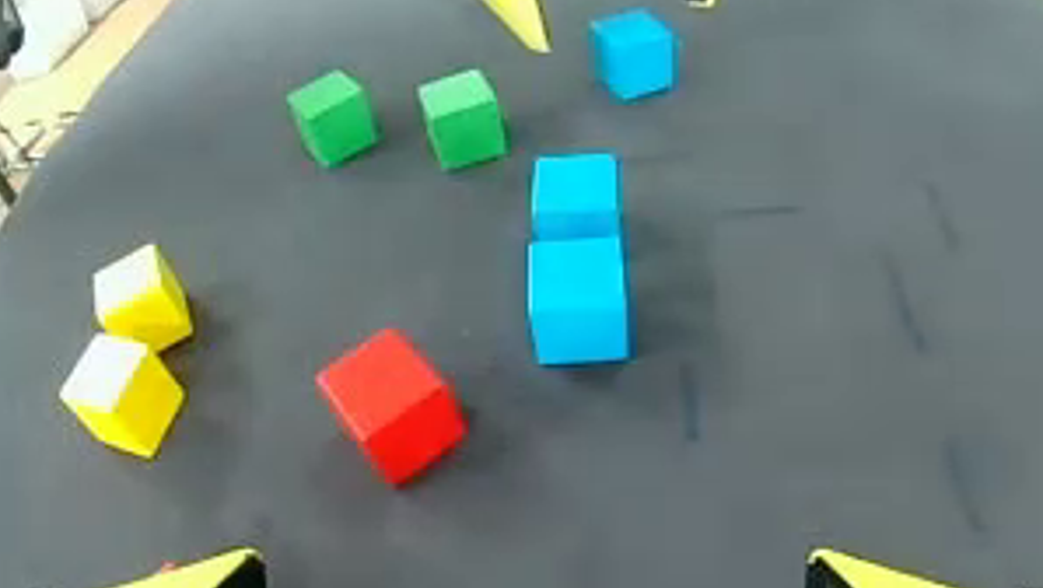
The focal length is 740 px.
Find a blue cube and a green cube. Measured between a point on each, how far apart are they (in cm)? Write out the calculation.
Blue cube: at (582, 327), depth ≈ 23.3 cm
Green cube: at (456, 103), depth ≈ 30.8 cm
Gap across the image ≈ 10.7 cm
Depth gap = 30.8 - 23.3 = 7.5 cm
Straight-line distance = sqrt(gap across the image^2 + depth gap^2) = sqrt(10.7^2 + 7.5^2) = 13.1 cm
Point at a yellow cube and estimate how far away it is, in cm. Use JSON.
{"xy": [124, 390], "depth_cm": 22.0}
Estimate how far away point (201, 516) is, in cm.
22.0
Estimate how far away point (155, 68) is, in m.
0.451
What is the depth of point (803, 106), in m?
0.331
